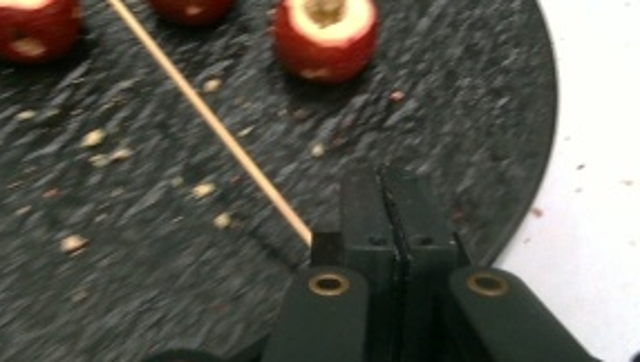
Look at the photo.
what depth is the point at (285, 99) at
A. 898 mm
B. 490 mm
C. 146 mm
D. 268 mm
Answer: C
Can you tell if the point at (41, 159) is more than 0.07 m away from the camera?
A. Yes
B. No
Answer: A
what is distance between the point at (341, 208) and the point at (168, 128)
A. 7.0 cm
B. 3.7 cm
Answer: A
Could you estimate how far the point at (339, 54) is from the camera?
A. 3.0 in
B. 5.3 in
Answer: B
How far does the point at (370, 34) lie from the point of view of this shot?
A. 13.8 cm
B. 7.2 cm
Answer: A
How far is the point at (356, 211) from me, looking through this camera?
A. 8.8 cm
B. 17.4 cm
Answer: A
